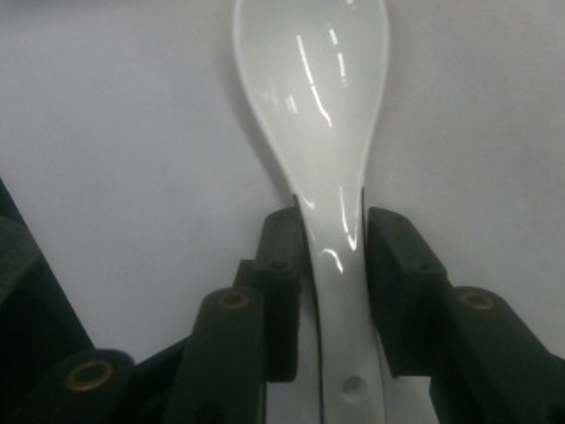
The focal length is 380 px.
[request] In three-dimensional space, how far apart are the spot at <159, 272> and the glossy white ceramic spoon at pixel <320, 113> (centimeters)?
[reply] 6.6 centimeters
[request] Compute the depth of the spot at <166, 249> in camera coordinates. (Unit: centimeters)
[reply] 11.7 centimeters
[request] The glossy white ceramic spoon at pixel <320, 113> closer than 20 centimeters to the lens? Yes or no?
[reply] Yes
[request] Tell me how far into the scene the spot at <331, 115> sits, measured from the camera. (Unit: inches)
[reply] 3.7 inches
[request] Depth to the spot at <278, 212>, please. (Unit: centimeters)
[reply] 9.8 centimeters
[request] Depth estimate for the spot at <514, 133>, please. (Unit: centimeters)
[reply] 11.3 centimeters
